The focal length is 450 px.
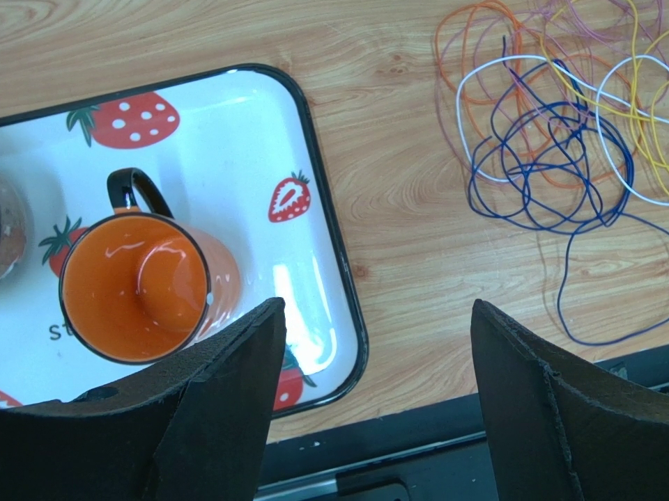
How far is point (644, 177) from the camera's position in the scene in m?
0.35

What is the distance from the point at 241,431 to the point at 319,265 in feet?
0.83

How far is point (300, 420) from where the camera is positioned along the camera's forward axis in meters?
0.36

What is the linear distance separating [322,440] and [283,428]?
0.03 metres

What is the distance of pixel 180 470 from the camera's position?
74 mm

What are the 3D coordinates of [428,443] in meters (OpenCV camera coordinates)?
(0.075, 0.155, 0.355)

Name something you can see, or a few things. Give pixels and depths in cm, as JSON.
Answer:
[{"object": "white strawberry-print tray", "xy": [231, 156], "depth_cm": 36.3}]

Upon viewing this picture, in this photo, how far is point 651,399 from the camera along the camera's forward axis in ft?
0.22

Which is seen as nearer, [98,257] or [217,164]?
[98,257]

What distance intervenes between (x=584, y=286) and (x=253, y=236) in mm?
270

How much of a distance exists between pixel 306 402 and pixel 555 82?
1.074 ft

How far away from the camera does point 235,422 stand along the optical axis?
100 mm

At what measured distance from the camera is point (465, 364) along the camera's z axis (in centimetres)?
35.3

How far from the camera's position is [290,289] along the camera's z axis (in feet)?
1.17

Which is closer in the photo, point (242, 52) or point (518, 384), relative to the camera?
point (518, 384)

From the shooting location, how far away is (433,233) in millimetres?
358

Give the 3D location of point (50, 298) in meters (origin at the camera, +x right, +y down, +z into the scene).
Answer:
(-0.214, 0.036, 0.364)

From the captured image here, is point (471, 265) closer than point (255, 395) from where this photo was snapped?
No
